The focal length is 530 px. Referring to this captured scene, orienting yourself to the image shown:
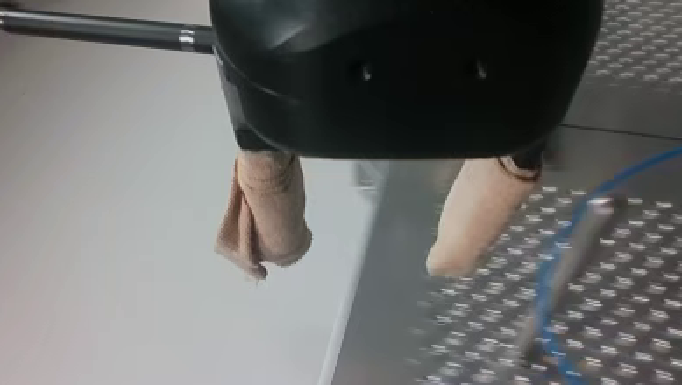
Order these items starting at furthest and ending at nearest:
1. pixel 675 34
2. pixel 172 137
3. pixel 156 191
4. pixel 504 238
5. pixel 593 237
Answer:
pixel 172 137 → pixel 156 191 → pixel 675 34 → pixel 504 238 → pixel 593 237

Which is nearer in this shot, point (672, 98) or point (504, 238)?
point (504, 238)

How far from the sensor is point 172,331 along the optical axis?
0.990 meters

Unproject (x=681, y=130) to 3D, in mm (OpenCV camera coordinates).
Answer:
(271, -49, 424)

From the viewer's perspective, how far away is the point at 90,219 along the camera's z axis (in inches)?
47.69

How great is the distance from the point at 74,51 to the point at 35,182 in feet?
1.633

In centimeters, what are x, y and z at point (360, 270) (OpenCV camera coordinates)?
(1.3, 5.4, 36.7)

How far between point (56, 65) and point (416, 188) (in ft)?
4.941

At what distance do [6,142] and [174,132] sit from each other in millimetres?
453

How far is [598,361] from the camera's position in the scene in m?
0.319

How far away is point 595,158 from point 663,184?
0.051 meters

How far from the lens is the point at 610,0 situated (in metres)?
0.532

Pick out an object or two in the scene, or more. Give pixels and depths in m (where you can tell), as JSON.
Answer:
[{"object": "post", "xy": [570, 263], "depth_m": 0.233}, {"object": "cable", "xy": [546, 280]}]

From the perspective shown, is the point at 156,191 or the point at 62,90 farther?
the point at 62,90

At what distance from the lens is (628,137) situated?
16.70 inches

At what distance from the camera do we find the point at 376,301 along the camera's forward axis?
1.155ft

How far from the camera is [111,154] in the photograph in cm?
133.8

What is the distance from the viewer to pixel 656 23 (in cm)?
50.7
